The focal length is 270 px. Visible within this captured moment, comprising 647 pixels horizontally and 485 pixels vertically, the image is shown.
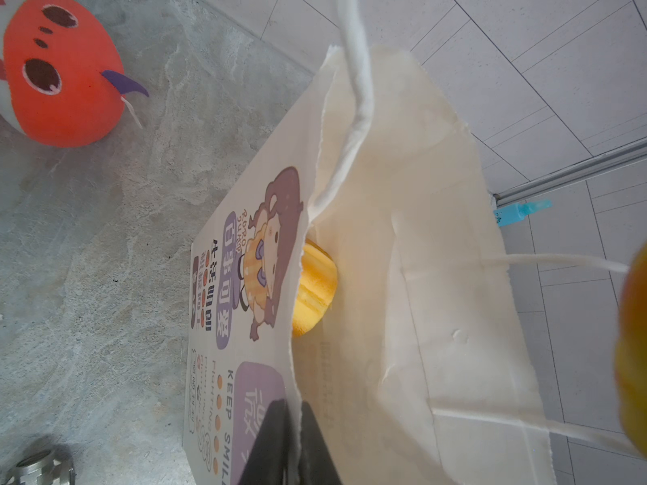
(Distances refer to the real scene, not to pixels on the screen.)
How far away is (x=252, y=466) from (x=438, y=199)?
0.20 m

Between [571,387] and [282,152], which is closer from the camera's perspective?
[282,152]

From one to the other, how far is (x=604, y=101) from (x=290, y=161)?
77.4 centimetres

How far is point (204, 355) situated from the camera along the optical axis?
0.20m

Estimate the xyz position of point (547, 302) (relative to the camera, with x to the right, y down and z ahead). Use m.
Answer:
(0.581, 0.150, 0.788)

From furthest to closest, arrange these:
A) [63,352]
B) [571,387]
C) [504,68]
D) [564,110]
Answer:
[571,387] → [564,110] → [504,68] → [63,352]

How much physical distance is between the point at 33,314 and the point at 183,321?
0.13 meters

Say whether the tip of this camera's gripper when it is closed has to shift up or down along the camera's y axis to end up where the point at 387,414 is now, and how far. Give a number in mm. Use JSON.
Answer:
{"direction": "down", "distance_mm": 65}

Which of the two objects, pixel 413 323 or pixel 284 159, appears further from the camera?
pixel 413 323

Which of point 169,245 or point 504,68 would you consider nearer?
point 169,245

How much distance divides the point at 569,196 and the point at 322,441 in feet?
3.27

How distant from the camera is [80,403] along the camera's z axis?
21.8cm

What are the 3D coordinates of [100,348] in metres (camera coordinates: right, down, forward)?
(-0.220, 0.098, 0.237)

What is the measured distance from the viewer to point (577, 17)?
495 millimetres

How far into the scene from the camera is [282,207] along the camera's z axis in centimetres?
11.2

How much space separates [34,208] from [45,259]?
0.160ft

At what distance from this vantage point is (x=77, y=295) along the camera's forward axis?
235 mm

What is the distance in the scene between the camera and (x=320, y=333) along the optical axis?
0.26 meters

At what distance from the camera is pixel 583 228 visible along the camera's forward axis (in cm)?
77.4

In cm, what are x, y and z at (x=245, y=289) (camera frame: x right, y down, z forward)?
(-4.0, 2.3, 13.1)

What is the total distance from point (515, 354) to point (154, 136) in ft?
1.31

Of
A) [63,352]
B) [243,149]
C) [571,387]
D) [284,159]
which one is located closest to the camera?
[284,159]

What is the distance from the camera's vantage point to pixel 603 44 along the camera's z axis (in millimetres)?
527

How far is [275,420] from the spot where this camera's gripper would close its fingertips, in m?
0.01

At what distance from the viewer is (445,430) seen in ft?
0.58

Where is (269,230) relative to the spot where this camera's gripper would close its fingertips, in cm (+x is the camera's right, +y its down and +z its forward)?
(-1.2, -6.0, 2.7)

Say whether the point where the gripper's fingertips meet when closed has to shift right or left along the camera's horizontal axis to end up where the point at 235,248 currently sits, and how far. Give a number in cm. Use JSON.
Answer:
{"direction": "left", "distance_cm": 4.1}
